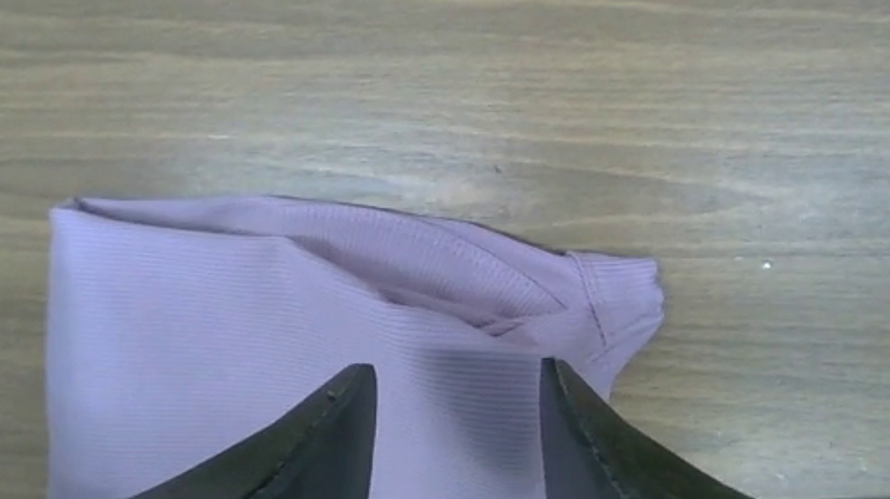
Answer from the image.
### From the jaws, how far left or right is the pink cloth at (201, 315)?
1. 8.3 cm to the left 2. 8.3 cm to the right
1

### At what distance from the camera does the pink cloth appear?
1. 6.7 cm 2. 10.0 cm 3. 22.6 cm 4. 15.1 cm
3

